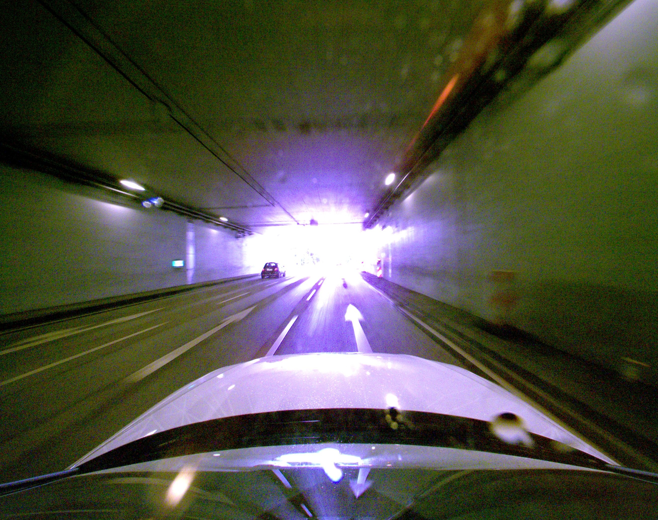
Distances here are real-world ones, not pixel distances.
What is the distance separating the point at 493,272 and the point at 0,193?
41.1ft

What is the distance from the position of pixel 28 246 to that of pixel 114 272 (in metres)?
3.00

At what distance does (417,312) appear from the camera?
22.2 feet

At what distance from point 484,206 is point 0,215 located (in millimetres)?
12568

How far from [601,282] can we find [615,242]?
0.50 metres

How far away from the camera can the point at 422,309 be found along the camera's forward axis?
6.81 m

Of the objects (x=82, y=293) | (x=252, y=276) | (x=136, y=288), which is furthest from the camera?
(x=252, y=276)

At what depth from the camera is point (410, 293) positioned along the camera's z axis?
9.21 metres

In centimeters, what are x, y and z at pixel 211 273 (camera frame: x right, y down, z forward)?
(-906, 108, 1826)

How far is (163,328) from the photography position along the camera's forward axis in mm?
5796

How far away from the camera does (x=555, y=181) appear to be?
3632 mm

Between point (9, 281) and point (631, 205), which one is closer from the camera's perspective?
point (631, 205)

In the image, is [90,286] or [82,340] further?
[90,286]

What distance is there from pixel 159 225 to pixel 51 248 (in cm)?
519

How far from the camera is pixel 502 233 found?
4.82m

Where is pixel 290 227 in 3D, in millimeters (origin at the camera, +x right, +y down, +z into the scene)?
(-4563, -3281, 26140)

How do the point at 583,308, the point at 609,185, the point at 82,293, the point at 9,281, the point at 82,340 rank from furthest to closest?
the point at 82,293 > the point at 9,281 > the point at 82,340 > the point at 583,308 > the point at 609,185

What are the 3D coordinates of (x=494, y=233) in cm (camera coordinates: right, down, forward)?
(330, -51, 504)

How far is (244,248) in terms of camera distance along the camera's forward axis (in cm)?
2534

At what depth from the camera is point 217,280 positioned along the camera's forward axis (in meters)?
19.1

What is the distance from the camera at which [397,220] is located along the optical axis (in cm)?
1282

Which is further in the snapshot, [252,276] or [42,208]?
[252,276]

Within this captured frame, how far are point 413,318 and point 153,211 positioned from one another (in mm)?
13601
